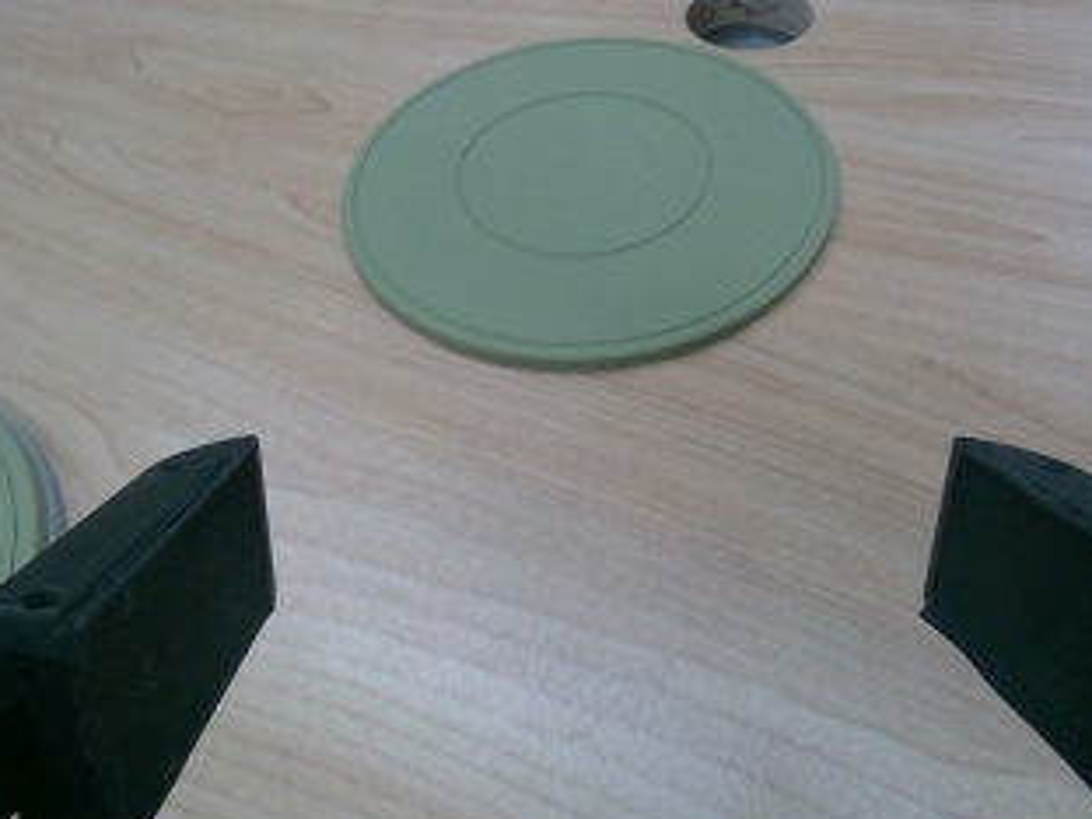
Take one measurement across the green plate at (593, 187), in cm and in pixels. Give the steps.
Actual span ≈ 15.5 cm
Opposite edges: (348, 203), (834, 203)
Span in pixels = 834 - 348 = 486 px
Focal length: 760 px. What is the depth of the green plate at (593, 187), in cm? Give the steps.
Depth = focal length · actual span / span in pixels = 760 · 15.5 / 486 = 24.2 cm
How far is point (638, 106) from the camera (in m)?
0.268
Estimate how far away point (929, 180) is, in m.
0.239
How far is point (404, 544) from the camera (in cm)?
18.6
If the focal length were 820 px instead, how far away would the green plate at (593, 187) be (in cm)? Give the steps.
Depth = focal length · actual span / span in pixels = 820 · 15.5 / 486 = 26.2 cm
